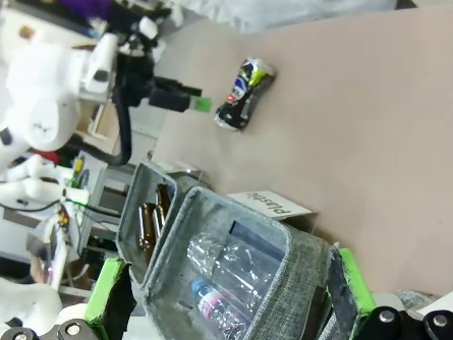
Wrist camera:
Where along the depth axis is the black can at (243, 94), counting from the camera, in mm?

Its depth is about 636 millimeters.

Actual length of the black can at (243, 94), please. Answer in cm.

13 centimeters.

